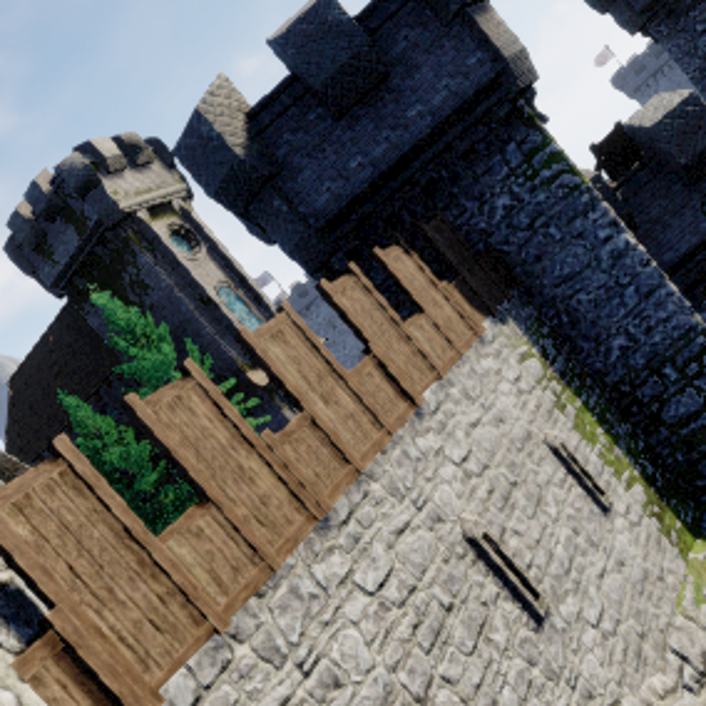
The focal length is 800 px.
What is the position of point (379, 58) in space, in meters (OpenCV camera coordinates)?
(0.51, -5.45, 15.25)

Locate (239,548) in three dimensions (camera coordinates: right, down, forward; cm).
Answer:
(-107, 188, 753)

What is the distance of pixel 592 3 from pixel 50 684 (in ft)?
103

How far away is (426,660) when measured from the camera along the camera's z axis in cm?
830

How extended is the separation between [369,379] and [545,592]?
375cm

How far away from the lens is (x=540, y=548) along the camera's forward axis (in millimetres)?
11042

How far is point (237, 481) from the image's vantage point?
800cm

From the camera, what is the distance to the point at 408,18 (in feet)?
51.1

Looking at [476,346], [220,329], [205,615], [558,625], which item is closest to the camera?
[205,615]

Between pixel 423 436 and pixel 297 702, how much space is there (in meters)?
4.50

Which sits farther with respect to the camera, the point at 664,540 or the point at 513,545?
the point at 664,540

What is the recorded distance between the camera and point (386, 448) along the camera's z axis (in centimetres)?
999

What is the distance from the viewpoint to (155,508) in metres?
37.4

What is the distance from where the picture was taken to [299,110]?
15.7m

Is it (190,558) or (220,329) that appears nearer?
(190,558)

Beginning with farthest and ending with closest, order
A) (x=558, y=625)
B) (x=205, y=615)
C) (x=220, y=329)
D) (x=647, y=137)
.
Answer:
(x=220, y=329) → (x=647, y=137) → (x=558, y=625) → (x=205, y=615)

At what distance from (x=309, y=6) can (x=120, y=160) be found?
1121 inches

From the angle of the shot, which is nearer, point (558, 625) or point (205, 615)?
point (205, 615)

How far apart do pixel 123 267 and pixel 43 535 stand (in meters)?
36.1

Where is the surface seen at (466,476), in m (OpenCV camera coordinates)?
(1.57, 1.72, 10.83)

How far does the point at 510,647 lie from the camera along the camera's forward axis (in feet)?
30.7

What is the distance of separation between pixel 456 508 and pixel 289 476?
279cm

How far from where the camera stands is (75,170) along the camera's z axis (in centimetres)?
3895
